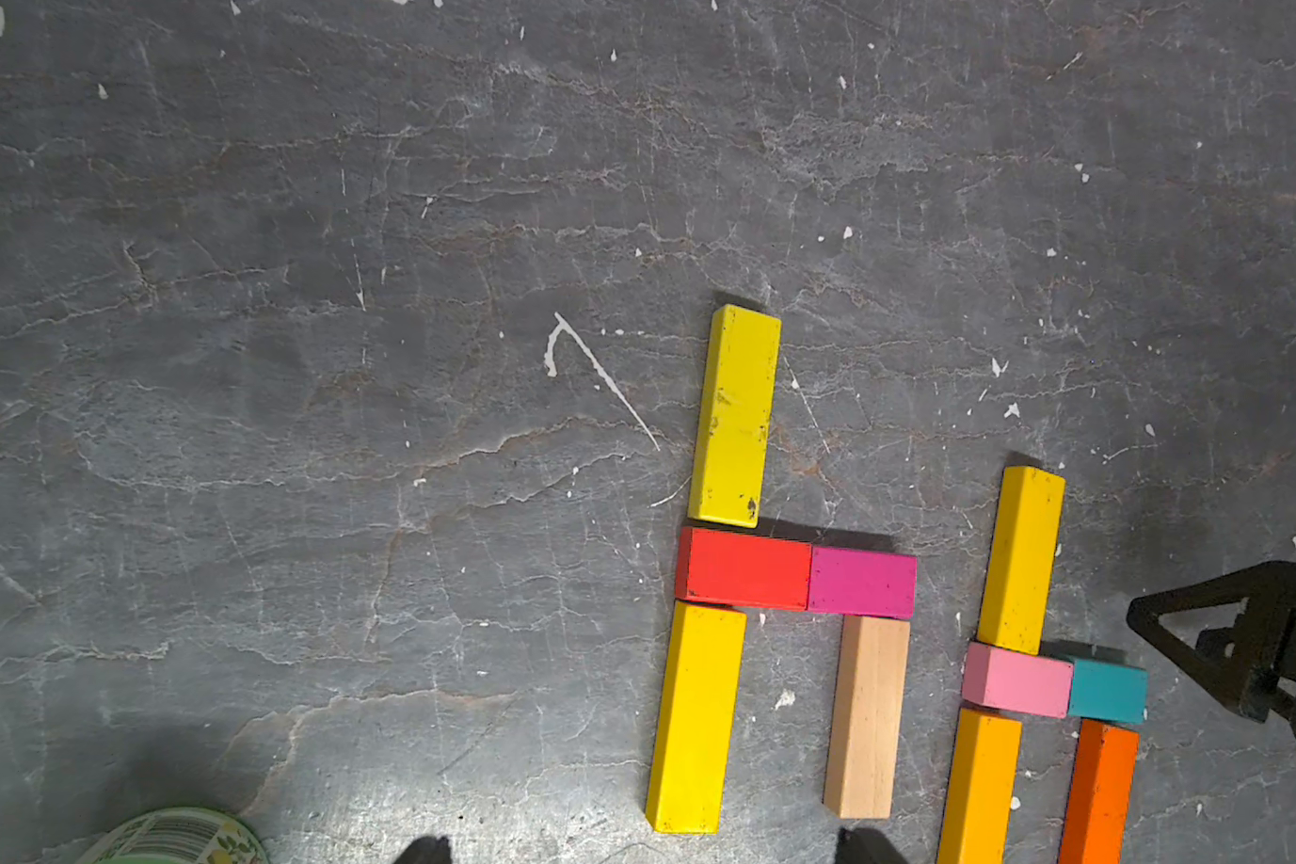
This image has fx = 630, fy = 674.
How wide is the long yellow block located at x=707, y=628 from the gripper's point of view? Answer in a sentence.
The estimated width of the long yellow block located at x=707, y=628 is 32 millimetres.
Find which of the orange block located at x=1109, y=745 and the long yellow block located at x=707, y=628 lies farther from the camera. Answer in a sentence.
Of the orange block located at x=1109, y=745 and the long yellow block located at x=707, y=628, the one farther from the camera is the orange block.
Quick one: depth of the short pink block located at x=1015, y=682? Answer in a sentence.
The depth of the short pink block located at x=1015, y=682 is 327 millimetres.
